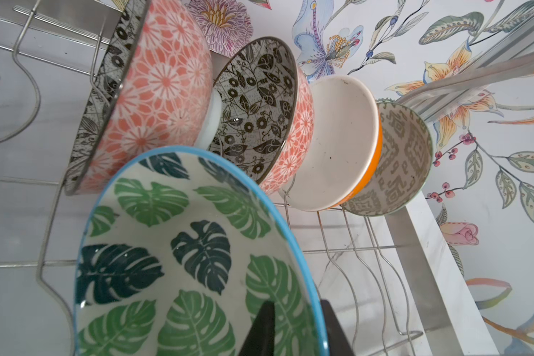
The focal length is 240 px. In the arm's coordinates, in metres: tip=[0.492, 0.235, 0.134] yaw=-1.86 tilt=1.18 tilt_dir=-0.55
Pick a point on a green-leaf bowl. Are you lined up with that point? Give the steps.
Green-leaf bowl: pixel (181, 270)
Going straight down, the gripper lands at: (210, 340)
Gap right in the image ≈ -0.041 m
Gap up in the image ≈ 0.021 m
Image right, in the arm's axes = (cos(yaw), sin(yaw)) = (cos(-1.86), sin(-1.86)) = (-0.285, -0.958)
Image up, in the arm's axes = (-sin(yaw), cos(yaw)) = (0.958, -0.285)
Move = gap right × image right + gap up × image up = -0.041 × (-0.285, -0.958) + 0.021 × (0.958, -0.285) = (0.032, 0.033) m
Target = tip + move = (0.492, 0.235) + (0.032, 0.033) = (0.524, 0.268) m
Distance to move = √(0.032² + 0.033²) = 0.046 m
Lined up (within 0.02 m)? 0.046 ≥ 0.02, so no
